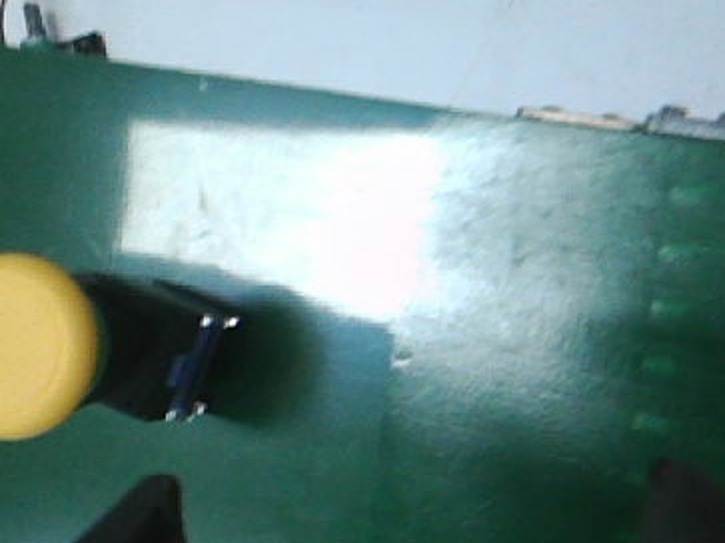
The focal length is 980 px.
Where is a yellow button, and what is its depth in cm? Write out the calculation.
Pixel: (12, 330)
Endpoints: (11, 254), (11, 438)
Span in pixels = 438 − 254 = 184 px
Physical span ≈ 3.4 cm
Depth = focal length × physical span / span in pixels = 980 × 3.4 / 184 = 18.1 cm
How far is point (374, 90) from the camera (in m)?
0.332
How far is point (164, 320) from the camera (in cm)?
22.4
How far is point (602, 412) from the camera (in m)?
0.244
